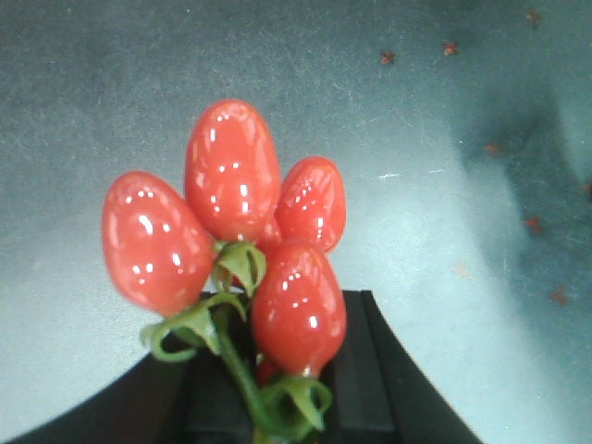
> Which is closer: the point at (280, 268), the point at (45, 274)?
point at (280, 268)
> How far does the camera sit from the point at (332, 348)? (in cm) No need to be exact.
8
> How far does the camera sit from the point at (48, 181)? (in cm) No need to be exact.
29
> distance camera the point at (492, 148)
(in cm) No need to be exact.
33
